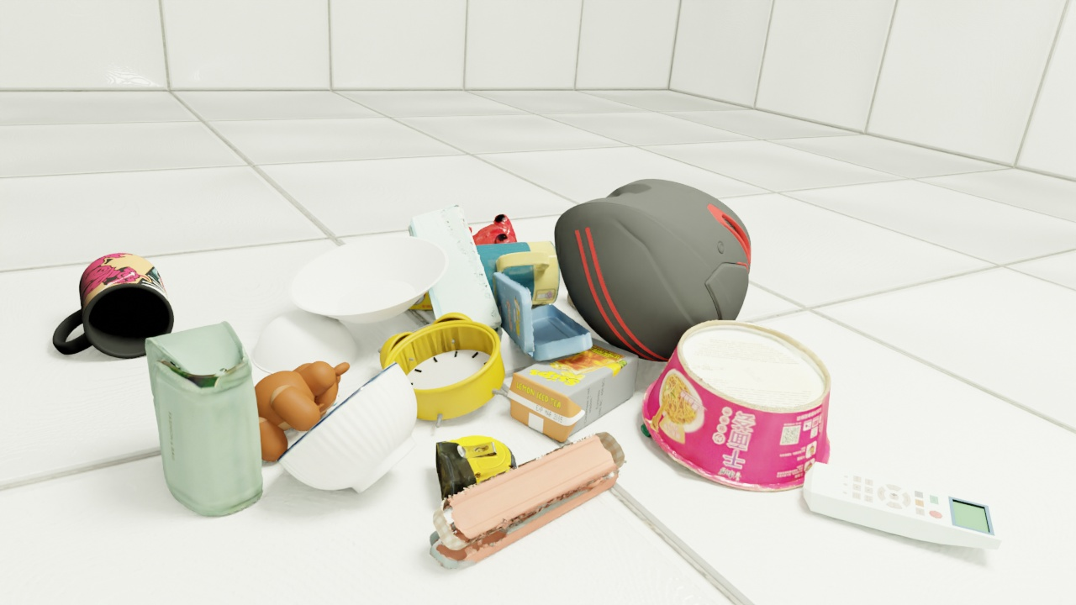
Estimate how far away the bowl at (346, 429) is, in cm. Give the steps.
Edge pixels: (297, 480), (408, 379)
Actual span across the view ≈ 11.9 cm
Span in pixels = √((408 − 297)² + (480 − 379)²) = 150 px
Focal length ≈ 770 px
Depth = focal length × actual span / span in pixels = 770 × 11.9 / 150 = 61.1 cm
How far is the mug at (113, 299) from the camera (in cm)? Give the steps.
Edge pixels: (54, 330), (172, 329)
Actual span across the view ≈ 12.3 cm
Span in pixels = √((172 − 54)² + (330 − 329)²) = 118 px
Depth = focal length × actual span / span in pixels = 770 × 12.3 / 118 = 80.3 cm
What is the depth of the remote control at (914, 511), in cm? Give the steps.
Edge pixels: (802, 488), (999, 537)
Actual span across the view ≈ 16.5 cm
Span in pixels = √((999 − 802)² + (537 − 488)²) = 203 px
Depth = focal length × actual span / span in pixels = 770 × 16.5 / 203 = 62.6 cm
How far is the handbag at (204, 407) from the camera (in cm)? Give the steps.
Edge pixels: (193, 328), (222, 515)
Actual span across the view ≈ 14.5 cm
Span in pixels = √((222 − 193)² + (515 − 328)²) = 189 px
Depth = focal length × actual span / span in pixels = 770 × 14.5 / 189 = 59.1 cm
